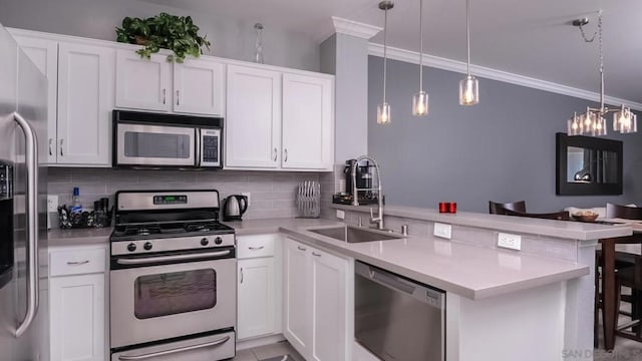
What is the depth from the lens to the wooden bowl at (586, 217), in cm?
317.8
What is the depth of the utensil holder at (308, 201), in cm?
331.6
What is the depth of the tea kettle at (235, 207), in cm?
298.8
